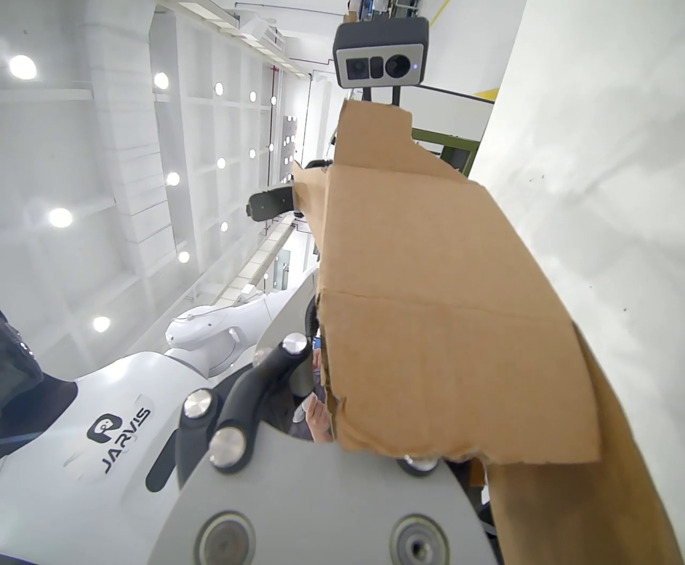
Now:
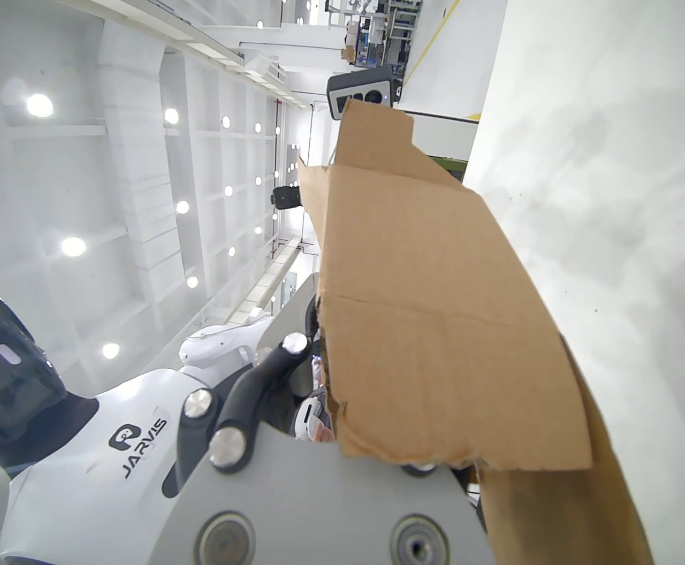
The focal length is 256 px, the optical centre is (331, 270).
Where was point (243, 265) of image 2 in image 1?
[235, 241]
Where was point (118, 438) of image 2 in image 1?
[97, 430]
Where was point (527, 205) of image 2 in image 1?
[550, 190]
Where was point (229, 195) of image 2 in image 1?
[221, 167]
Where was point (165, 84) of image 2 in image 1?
[155, 46]
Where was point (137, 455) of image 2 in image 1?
[118, 448]
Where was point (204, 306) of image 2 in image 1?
[196, 281]
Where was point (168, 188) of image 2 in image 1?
[158, 158]
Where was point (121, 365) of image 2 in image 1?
[113, 339]
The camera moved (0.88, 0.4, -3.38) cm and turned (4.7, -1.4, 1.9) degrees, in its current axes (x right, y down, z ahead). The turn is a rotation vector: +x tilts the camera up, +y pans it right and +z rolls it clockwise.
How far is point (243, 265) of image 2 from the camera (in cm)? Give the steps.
Match in image 1: (235, 241)
Lens distortion: small
Corrected for the turn = (235, 241) rotated by (-4.7, 1.4, -1.9) degrees = (242, 265)
Shift in x = 242 - 243 = -1 px, too small to triangulate
Estimated depth: about 670.5 cm
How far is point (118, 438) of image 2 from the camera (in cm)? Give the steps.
Match in image 1: (97, 430)
Lens distortion: too large to triangulate
Estimated depth: about 29.0 cm
